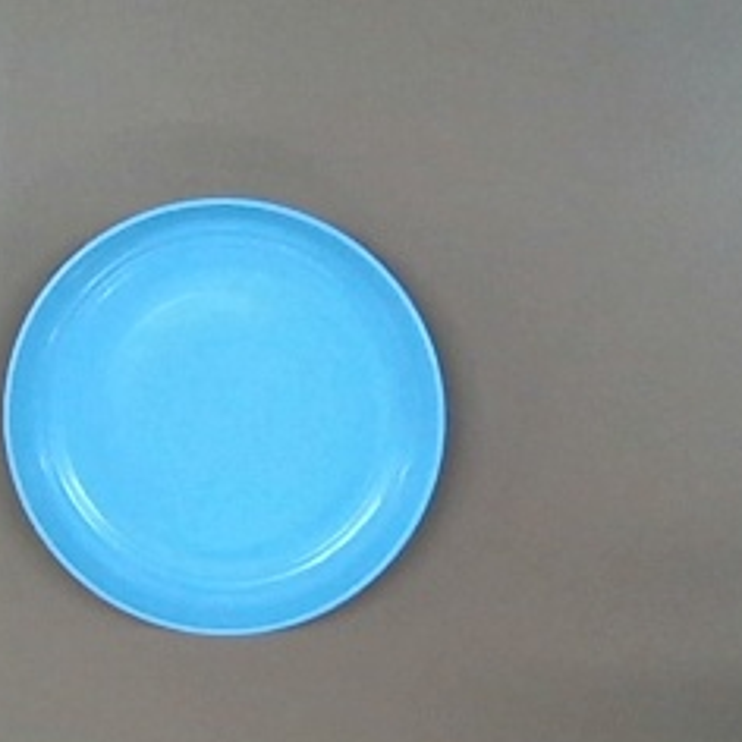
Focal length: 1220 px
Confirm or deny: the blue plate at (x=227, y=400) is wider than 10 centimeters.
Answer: Yes
